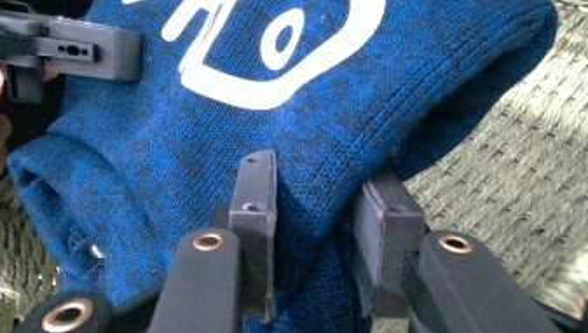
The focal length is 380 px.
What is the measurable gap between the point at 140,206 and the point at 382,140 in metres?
0.115

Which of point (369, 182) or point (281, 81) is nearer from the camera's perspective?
point (369, 182)

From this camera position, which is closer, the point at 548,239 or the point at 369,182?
the point at 369,182

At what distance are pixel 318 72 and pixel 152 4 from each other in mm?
125

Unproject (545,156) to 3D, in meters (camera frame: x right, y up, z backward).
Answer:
(0.140, 0.006, -0.219)

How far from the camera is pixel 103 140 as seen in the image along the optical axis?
17.8 cm

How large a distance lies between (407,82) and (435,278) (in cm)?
3.9

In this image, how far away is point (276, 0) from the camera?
0.121 meters

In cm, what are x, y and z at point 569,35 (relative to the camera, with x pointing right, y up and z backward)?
(17.9, 8.5, -25.3)

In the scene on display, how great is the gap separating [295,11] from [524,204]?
17.1cm

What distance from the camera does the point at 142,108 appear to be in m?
0.171

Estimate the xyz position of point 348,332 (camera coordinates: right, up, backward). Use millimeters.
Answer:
(12, -38, -89)

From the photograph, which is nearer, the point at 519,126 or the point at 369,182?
the point at 369,182

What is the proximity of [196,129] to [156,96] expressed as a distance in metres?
0.046

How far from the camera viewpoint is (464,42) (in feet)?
0.255

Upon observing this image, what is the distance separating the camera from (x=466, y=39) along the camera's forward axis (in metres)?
0.078

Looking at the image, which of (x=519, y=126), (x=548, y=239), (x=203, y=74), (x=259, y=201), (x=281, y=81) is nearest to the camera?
(x=259, y=201)

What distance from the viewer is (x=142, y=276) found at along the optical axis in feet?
0.451

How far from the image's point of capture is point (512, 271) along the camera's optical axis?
196mm

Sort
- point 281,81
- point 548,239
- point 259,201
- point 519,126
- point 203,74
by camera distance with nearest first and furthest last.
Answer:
point 259,201, point 281,81, point 203,74, point 548,239, point 519,126

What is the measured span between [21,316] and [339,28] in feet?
0.748

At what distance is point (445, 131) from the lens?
106 millimetres

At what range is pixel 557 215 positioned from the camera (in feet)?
0.659
